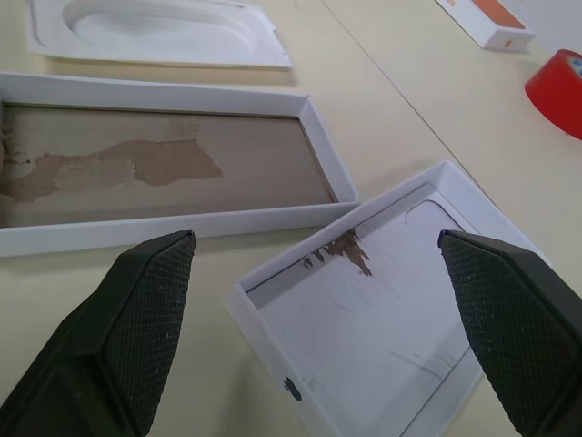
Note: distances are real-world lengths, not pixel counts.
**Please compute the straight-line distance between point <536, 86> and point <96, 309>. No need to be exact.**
54 centimetres.

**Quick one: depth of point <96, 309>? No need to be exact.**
6 centimetres.

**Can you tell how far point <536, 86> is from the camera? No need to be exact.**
44 centimetres.

